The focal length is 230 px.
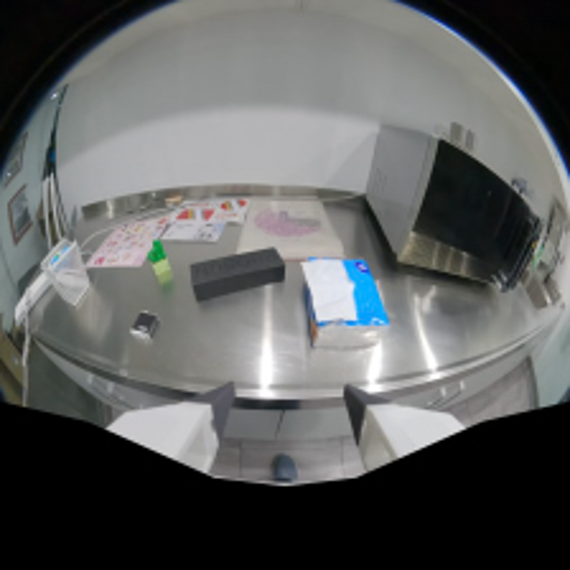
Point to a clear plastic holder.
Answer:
(64, 271)

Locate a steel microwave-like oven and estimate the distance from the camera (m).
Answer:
(451, 209), 0.415 m

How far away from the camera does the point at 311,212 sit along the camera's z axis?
60.1cm

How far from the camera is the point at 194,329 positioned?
30.8 centimetres

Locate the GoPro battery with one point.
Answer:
(143, 324)

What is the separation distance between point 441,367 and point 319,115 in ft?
2.234

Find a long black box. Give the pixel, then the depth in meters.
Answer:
(237, 273), 0.348 meters

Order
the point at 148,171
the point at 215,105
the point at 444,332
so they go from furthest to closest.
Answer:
the point at 148,171 → the point at 215,105 → the point at 444,332

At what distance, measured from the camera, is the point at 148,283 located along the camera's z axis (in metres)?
0.366

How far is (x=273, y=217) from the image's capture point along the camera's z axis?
22.12 inches

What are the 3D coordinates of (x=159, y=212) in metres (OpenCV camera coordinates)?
(-0.387, -0.228, 0.577)

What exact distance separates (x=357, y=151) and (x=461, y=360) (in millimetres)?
628

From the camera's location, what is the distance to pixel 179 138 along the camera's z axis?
0.517 metres

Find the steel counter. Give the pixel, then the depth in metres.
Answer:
(255, 344), 0.299 metres

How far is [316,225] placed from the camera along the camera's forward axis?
0.548 m

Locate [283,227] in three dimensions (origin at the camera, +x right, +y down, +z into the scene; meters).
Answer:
(-0.003, -0.142, 0.524)

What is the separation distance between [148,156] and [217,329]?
2.139 ft

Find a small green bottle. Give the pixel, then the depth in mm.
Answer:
(159, 260), 373 mm

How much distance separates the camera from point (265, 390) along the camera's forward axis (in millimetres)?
251

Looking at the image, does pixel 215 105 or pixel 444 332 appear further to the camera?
pixel 215 105

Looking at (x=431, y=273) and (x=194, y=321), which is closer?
(x=194, y=321)

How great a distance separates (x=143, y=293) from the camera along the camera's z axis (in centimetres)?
34.6

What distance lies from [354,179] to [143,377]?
74.8 centimetres
